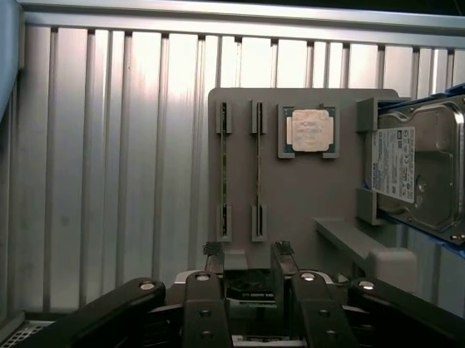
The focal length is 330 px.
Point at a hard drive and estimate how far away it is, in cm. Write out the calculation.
Pixel: (431, 174)
Edges: (429, 233), (433, 97)
Size in pixels = sqrt((433 - 429)^2 + (233 - 97)^2) = 136 px
Real size: about 10.1 cm
Depth = focal length * real size / size in pixels = 330 * 10.1 / 136 = 24.5 cm
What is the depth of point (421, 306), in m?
0.089
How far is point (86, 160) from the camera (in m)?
0.355
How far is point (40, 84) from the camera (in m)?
0.351
